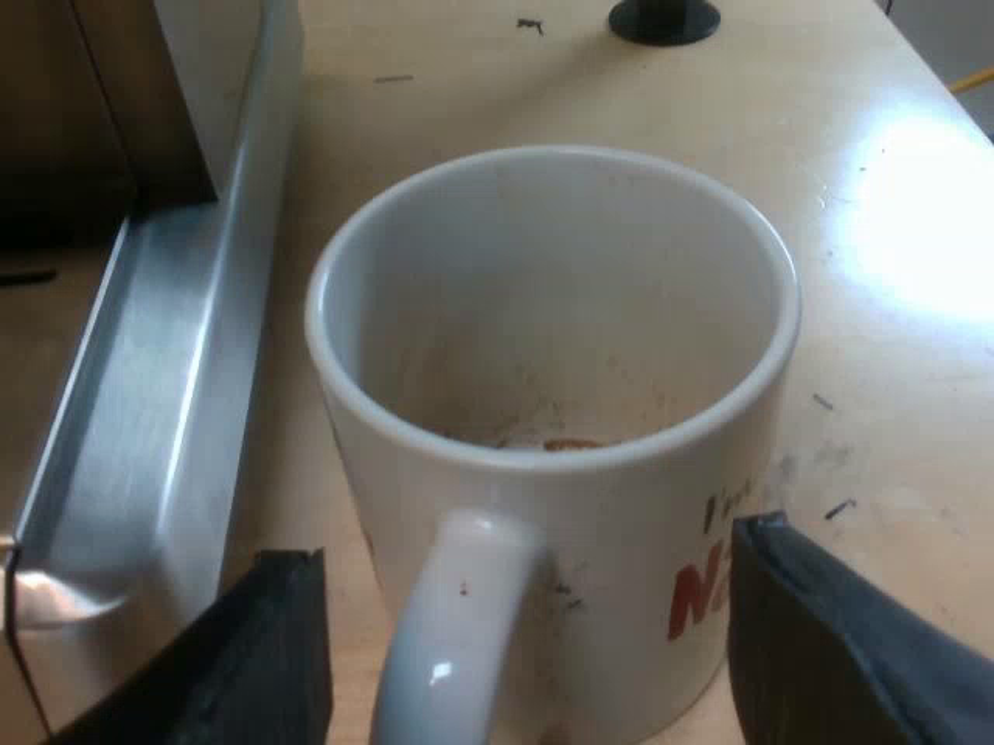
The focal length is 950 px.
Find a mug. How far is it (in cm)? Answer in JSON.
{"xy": [559, 390], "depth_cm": 23.1}
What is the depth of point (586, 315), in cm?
21.1
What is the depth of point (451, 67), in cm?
41.9
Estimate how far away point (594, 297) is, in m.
0.21
